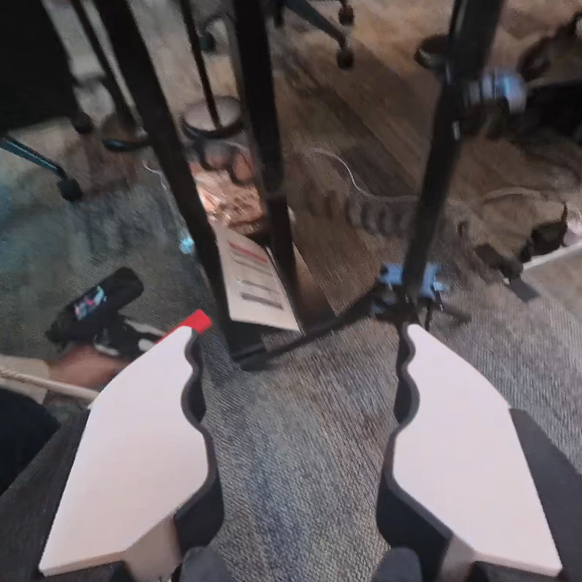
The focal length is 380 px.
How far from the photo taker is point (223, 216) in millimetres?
1049

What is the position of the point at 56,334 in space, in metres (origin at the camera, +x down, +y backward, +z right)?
(0.060, -0.487, -0.297)

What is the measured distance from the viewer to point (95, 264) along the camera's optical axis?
110.4cm

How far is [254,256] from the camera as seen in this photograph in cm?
97.9

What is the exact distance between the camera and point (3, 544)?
0.057 meters

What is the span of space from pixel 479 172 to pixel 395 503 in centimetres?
132.9

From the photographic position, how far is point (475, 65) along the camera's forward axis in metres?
0.297

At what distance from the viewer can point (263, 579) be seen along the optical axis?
58.3 cm

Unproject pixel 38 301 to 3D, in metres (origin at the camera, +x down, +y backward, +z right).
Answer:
(0.042, -1.035, -0.668)

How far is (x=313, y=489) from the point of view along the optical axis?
2.200ft

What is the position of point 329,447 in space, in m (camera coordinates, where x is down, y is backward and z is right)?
(0.318, -0.718, 0.078)

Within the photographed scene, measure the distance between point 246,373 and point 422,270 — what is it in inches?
20.23

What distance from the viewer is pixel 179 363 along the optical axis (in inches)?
4.10

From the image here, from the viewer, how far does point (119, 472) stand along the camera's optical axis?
0.070 m
